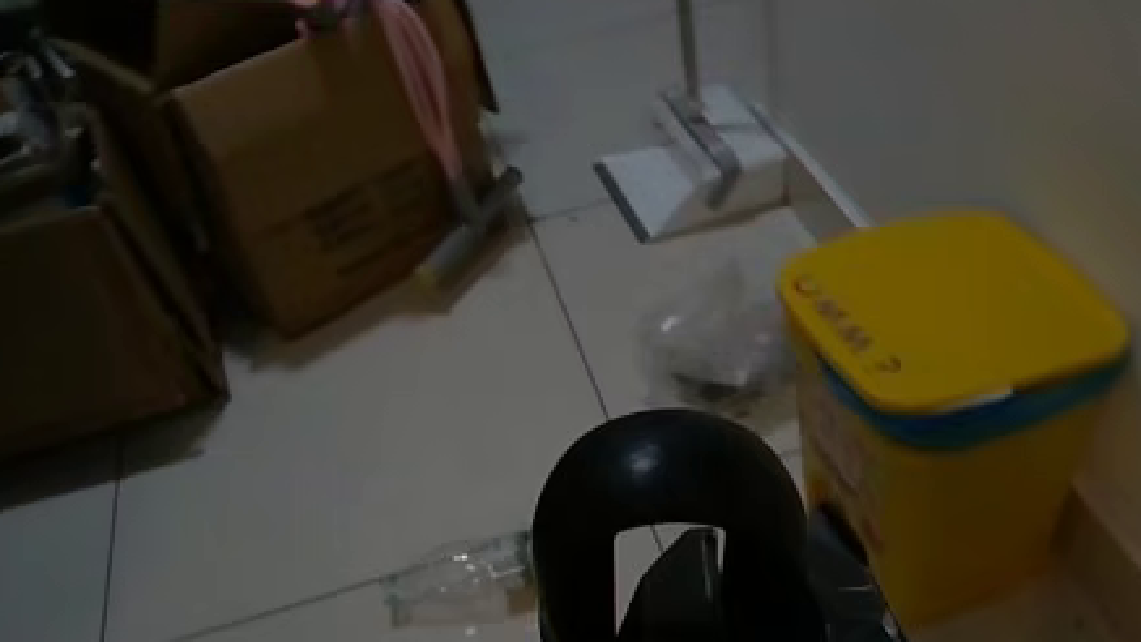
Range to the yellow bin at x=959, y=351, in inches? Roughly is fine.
~30 inches.
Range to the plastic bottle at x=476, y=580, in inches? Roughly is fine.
~38 inches.
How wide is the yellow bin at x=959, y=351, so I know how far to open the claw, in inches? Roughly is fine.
~9 inches.
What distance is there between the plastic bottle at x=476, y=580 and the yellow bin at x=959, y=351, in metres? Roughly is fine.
~0.47 metres.
